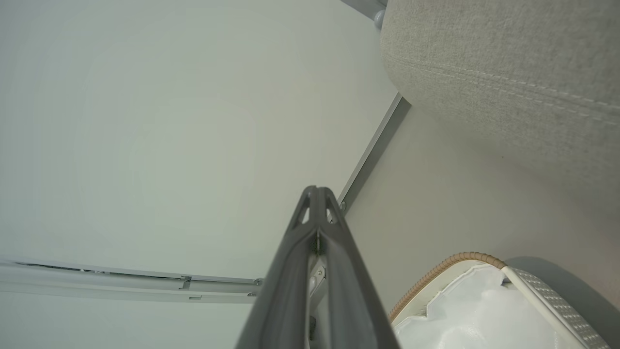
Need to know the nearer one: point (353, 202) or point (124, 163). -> Point (124, 163)
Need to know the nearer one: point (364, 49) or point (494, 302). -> Point (494, 302)
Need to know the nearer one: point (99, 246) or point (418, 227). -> Point (418, 227)
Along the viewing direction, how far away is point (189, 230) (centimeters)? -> About 72.5 cm
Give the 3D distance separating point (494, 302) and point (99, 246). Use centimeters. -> About 96.0 cm
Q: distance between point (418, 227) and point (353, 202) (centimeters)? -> About 28.9 cm
